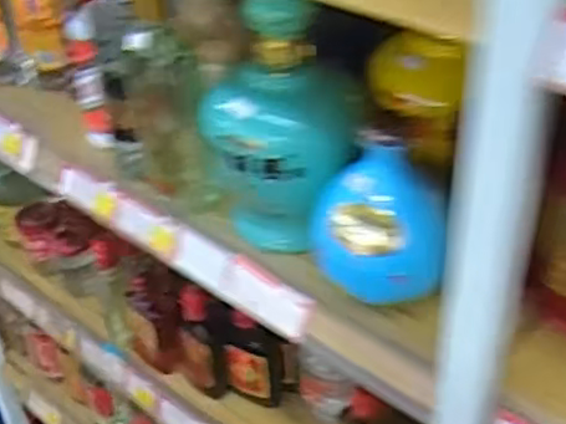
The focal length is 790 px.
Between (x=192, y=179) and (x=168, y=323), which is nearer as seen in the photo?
(x=192, y=179)

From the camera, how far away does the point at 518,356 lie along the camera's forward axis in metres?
0.600

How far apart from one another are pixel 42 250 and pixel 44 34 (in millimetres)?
303

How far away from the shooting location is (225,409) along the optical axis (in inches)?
37.05

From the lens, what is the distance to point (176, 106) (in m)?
0.671

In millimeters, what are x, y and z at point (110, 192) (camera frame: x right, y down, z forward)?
(-174, -20, 793)

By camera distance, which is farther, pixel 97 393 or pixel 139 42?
pixel 97 393

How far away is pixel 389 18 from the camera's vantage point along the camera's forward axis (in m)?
0.440

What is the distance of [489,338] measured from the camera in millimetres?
517

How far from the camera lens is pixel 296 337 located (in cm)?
66.1

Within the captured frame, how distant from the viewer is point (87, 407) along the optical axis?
49.75 inches

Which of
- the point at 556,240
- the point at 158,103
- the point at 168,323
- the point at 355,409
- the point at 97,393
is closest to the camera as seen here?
the point at 556,240

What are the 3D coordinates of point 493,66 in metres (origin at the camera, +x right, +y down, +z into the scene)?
(0.106, -0.074, 0.399)

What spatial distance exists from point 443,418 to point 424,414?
2.0cm

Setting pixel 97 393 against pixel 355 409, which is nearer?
pixel 355 409

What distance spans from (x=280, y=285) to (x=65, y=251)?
46.6 centimetres

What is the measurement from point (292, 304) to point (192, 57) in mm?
223

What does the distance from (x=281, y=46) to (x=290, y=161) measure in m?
0.090

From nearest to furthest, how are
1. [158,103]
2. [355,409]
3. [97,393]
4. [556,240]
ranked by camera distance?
[556,240] → [158,103] → [355,409] → [97,393]

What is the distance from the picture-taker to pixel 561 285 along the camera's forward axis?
597 mm

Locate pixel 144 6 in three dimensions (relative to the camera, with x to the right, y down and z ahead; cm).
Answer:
(-11.3, -16.8, 64.3)

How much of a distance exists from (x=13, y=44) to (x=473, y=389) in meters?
0.651

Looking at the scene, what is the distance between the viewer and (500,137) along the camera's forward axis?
16.46 inches
